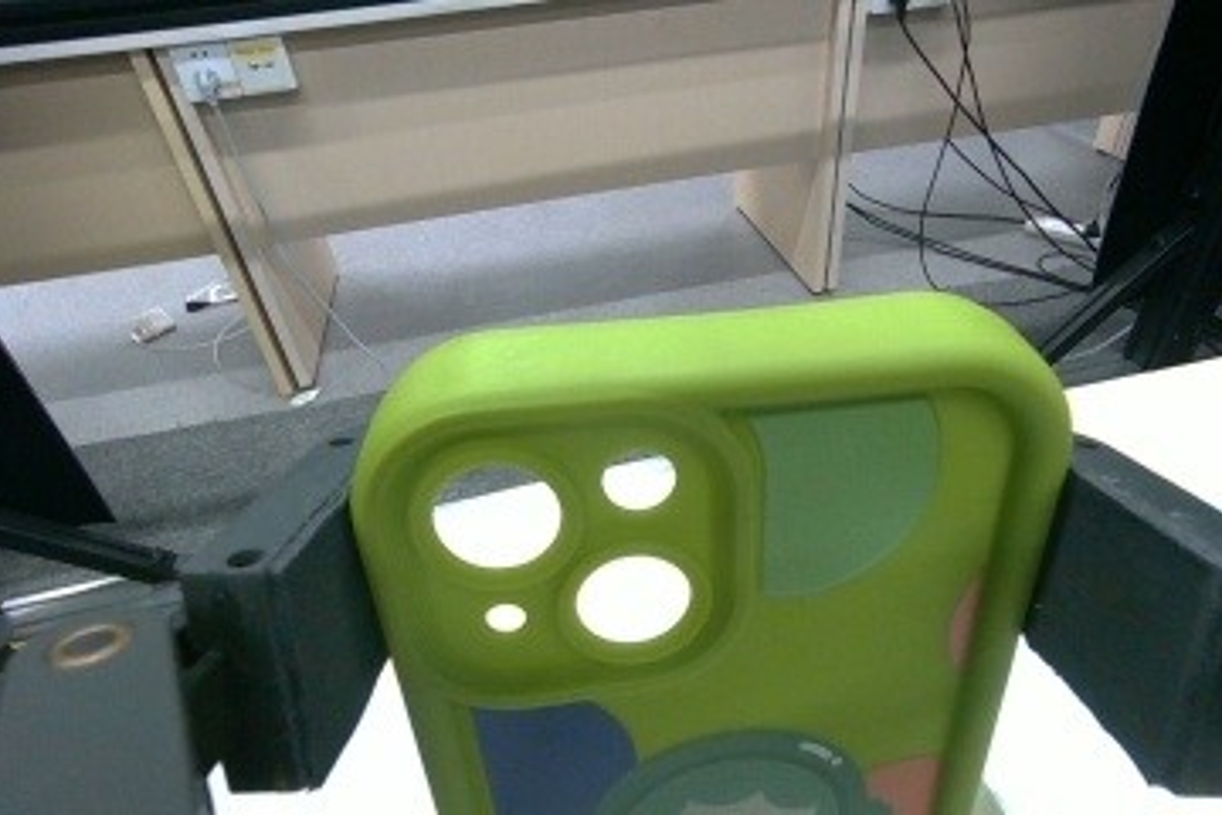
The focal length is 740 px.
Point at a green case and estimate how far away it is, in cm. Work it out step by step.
Position in the image: (704, 602)
Endpoints: (364, 555), (1040, 555)
Span in the image = 1040 - 364 = 676 px
Physical span ≈ 7.5 cm
Depth = focal length * physical span / span in the image = 740 * 7.5 / 676 = 8.2 cm
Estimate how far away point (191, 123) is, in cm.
122.5
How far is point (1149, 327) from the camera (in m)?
1.335
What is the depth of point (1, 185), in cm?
122.9
